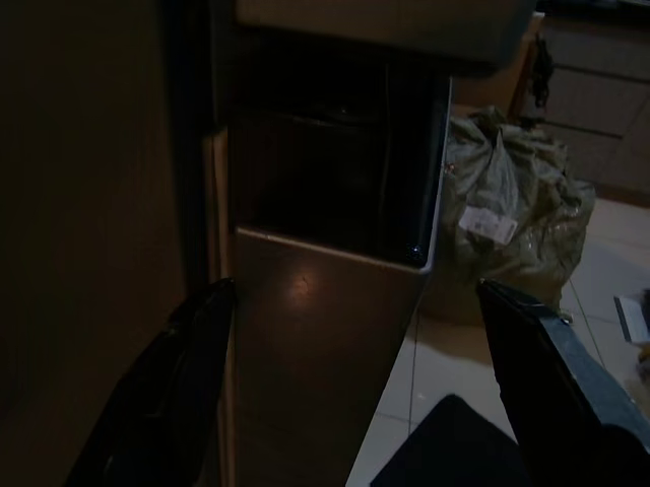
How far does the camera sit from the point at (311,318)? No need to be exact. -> around 112 millimetres
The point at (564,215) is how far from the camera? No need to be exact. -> around 1018 millimetres
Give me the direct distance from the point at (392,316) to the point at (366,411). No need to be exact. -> around 46 millimetres
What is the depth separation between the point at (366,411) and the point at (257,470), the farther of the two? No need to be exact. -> around 46 millimetres
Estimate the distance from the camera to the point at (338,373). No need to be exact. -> around 125 millimetres
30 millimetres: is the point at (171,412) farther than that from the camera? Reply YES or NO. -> YES
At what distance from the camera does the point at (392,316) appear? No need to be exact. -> around 105 millimetres
